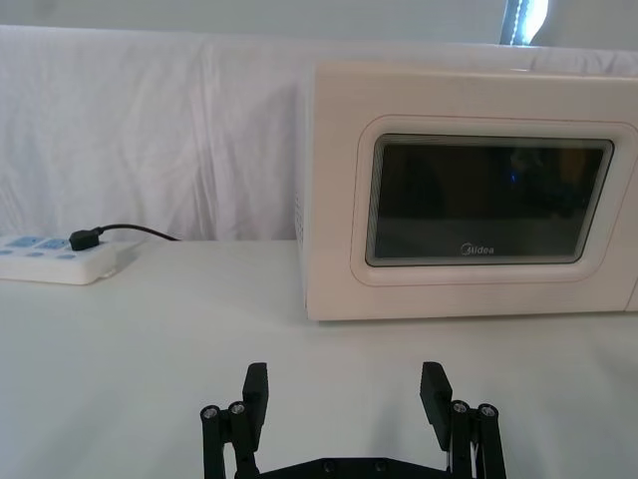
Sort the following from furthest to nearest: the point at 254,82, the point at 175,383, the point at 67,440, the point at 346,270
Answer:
the point at 254,82
the point at 346,270
the point at 175,383
the point at 67,440

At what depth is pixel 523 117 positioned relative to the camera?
1.090ft

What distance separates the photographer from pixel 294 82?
61.4cm

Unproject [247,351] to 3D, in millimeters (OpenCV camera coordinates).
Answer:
(-68, 103, 363)

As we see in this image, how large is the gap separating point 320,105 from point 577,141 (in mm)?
235

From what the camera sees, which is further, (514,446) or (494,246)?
(494,246)

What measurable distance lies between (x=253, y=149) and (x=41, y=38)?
13.11 inches

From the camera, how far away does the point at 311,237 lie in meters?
0.352

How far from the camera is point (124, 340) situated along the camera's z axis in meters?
0.371

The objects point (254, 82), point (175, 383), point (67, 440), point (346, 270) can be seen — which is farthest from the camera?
point (254, 82)

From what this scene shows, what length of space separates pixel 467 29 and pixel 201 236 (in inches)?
27.13

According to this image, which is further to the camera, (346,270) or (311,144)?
(346,270)

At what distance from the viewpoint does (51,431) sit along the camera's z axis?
272 mm

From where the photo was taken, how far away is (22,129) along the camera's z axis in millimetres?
594

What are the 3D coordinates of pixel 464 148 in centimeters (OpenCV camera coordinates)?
(12.3, -7.9, 34.2)

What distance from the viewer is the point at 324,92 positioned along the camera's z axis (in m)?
0.302

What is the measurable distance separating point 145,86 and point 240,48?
0.510ft

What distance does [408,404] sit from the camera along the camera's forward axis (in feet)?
1.003

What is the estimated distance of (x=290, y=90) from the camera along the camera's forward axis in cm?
61.8

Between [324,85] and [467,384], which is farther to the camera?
[467,384]

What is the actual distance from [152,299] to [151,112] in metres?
0.317

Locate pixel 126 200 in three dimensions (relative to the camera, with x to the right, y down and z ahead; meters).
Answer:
(-0.320, -0.064, 0.643)

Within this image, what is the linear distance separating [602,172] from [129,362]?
46.5 cm
